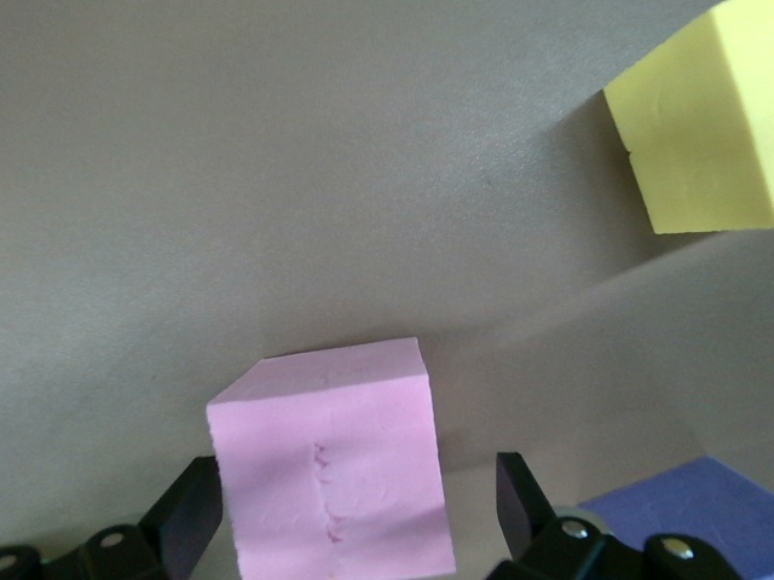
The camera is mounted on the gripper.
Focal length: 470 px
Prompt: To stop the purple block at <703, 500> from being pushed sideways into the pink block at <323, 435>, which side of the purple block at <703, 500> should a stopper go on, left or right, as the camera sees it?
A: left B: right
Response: A

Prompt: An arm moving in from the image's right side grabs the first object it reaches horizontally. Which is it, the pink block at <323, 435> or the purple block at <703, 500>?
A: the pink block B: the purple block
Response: B

